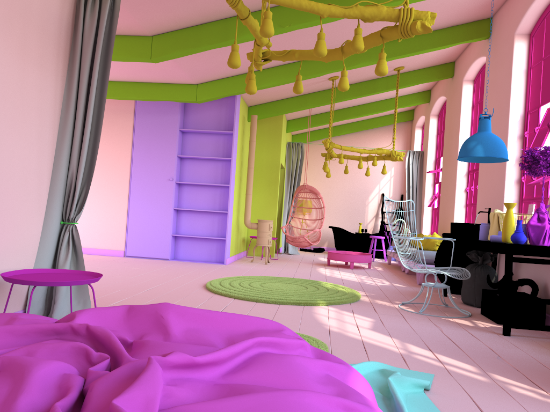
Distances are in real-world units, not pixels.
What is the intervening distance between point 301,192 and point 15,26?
7.34m

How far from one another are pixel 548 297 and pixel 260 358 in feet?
13.9

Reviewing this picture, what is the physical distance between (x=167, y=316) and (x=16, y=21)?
244cm

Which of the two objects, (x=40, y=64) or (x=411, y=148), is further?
(x=411, y=148)

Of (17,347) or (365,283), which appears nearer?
(17,347)

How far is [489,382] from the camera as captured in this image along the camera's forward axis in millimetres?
2901

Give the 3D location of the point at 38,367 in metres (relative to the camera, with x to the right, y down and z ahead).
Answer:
(-0.69, 0.46, 1.40)

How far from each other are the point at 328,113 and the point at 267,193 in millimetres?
2603

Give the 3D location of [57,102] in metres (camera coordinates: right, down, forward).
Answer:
(-1.72, -0.87, 3.77)

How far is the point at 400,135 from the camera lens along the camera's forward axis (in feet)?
44.0

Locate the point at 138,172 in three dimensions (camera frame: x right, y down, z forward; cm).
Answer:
(-243, -70, 848)

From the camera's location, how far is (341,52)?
160 inches

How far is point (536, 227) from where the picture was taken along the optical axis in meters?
4.38

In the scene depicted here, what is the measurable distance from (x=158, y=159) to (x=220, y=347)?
270 inches

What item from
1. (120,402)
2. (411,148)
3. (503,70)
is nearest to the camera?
(120,402)

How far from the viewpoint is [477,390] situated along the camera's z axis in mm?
2749

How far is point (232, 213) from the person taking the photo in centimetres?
861

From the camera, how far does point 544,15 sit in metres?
5.86

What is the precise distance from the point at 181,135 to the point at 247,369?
7.41 metres

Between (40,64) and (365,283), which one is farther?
(365,283)

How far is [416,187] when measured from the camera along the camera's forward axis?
453 inches

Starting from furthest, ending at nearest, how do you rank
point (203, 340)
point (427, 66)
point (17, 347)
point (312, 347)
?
point (427, 66) > point (312, 347) > point (203, 340) > point (17, 347)

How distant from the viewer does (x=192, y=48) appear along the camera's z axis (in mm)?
5539
